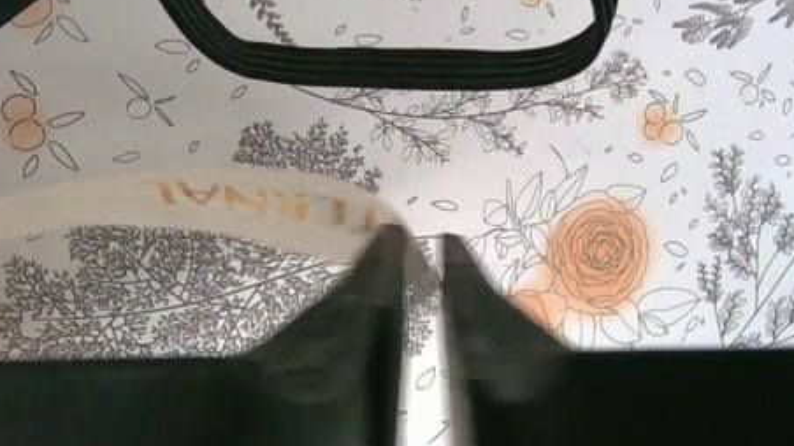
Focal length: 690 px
At what distance from the camera does the gold lettering at 197,197 appear?
Its depth is about 20.8 centimeters.
teleop check: sideways distance from claw to the gold lettering at 197,197?
For the gold lettering at 197,197: 6.8 centimeters left.
